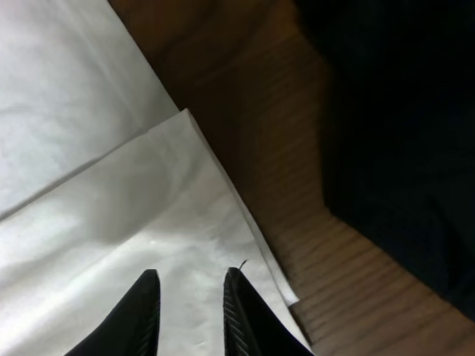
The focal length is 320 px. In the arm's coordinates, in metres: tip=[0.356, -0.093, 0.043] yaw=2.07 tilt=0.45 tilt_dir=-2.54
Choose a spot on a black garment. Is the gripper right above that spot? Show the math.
Black garment: at (416, 52)
Spot straight below the gripper: (197, 255)
Error right in the image ≈ 0.078 m
Error up in the image ≈ 0.080 m
Image right, in the arm's axes = (cos(yaw), sin(yaw)) = (cos(2.07), sin(2.07)) = (-0.479, 0.878)
Image up, in the arm's axes = (-sin(yaw), cos(yaw)) = (-0.878, -0.479)
Move = error right * image right + error up * image up = 0.078 * (-0.479, 0.878) + 0.080 * (-0.878, -0.479) = (-0.108, 0.030) m
New position = tip + move = (0.356, -0.093) + (-0.108, 0.030) = (0.248, -0.063) m
Distance to move = sqrt((-0.108)^2 + 0.030^2) = 0.112 m
Lined up (within 0.02 m)? 0.112 >= 0.02, so no
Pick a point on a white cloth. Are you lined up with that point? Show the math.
White cloth: at (31, 213)
Spot straight below the gripper: (197, 255)
Error right in the image ≈ -0.079 m
Error up in the image ≈ 0.019 m
Image right, in the arm's axes = (cos(yaw), sin(yaw)) = (cos(2.07), sin(2.07)) = (-0.479, 0.878)
Image up, in the arm's axes = (-sin(yaw), cos(yaw)) = (-0.878, -0.479)
Move = error right * image right + error up * image up = -0.079 * (-0.479, 0.878) + 0.019 * (-0.878, -0.479) = (0.021, -0.078) m
New position = tip + move = (0.356, -0.093) + (0.021, -0.078) = (0.377, -0.171) m
Distance to move = sqrt(0.021^2 + (-0.078)^2) = 0.081 m
Lined up (within 0.02 m)? 0.081 >= 0.02, so no
